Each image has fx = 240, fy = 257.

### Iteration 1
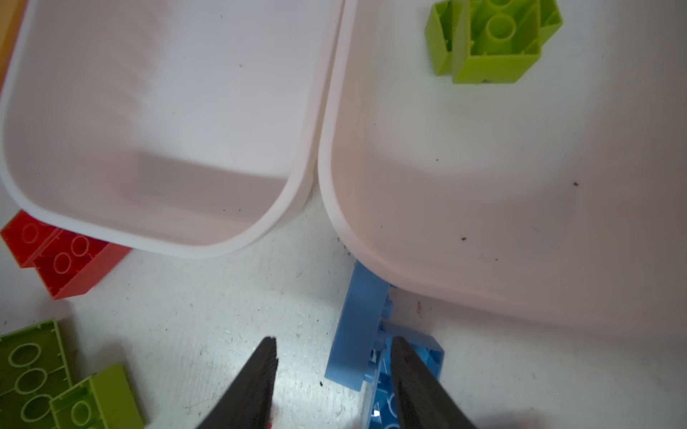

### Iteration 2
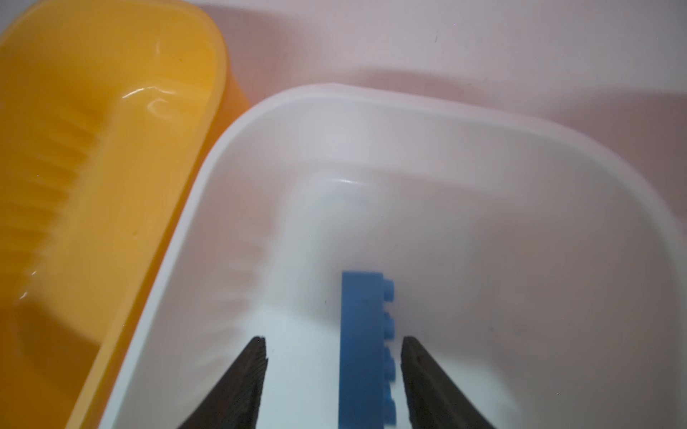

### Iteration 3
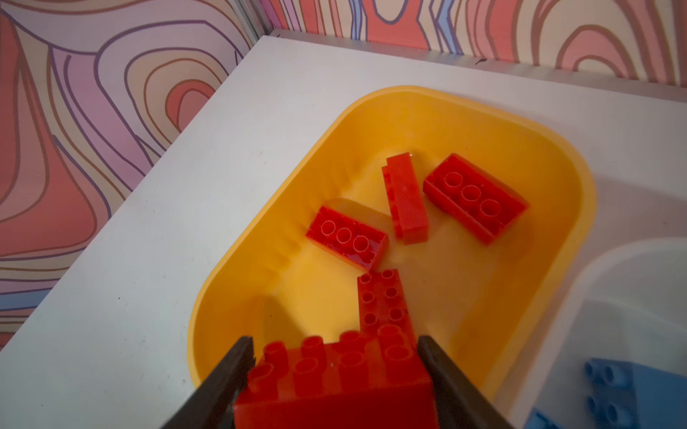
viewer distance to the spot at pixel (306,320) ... 20.4 cm
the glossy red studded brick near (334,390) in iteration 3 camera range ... 6.7 cm
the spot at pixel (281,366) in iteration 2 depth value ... 13.8 cm
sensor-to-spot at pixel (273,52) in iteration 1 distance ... 17.3 cm
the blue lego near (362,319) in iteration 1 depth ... 12.7 cm
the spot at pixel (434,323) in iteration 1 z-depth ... 14.9 cm
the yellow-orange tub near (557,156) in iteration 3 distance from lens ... 13.6 cm
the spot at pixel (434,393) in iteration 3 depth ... 7.6 cm
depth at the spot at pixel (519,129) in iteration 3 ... 14.8 cm
